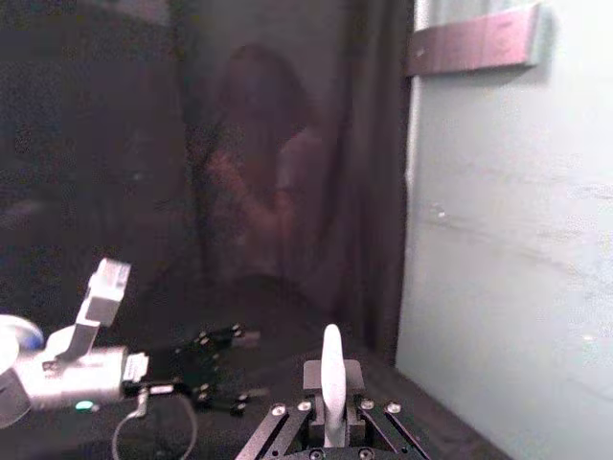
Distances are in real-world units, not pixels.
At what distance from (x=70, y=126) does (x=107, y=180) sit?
11.4 cm

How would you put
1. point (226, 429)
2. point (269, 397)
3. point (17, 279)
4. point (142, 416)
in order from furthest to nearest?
point (17, 279) > point (269, 397) > point (226, 429) > point (142, 416)

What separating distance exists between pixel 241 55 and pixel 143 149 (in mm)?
271

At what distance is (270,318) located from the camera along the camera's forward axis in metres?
0.756

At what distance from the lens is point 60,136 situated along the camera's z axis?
26.83 inches

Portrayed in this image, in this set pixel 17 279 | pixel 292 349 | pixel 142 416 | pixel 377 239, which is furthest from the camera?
pixel 377 239

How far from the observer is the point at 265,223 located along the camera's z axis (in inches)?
35.53

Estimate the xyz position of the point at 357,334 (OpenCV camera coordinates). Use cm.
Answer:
(13.7, 27.8, 100.4)

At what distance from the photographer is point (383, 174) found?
2.892ft

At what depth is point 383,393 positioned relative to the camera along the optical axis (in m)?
0.551

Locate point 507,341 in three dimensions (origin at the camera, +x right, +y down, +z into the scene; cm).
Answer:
(40.6, 22.5, 75.7)

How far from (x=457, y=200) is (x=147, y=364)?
2.204 ft

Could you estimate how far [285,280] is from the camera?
3.109ft

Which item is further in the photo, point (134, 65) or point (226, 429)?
point (134, 65)

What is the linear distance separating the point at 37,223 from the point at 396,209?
750 millimetres

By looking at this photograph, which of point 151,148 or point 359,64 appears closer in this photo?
point 151,148

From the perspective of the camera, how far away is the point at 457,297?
84.6cm

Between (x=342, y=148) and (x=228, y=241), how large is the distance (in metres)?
0.342

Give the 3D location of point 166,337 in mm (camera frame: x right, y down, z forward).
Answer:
(-261, 200, 700)

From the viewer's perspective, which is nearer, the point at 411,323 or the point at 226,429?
the point at 226,429

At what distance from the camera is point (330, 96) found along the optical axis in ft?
2.726

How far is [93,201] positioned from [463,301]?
80.2cm

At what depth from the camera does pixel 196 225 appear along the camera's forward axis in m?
0.839
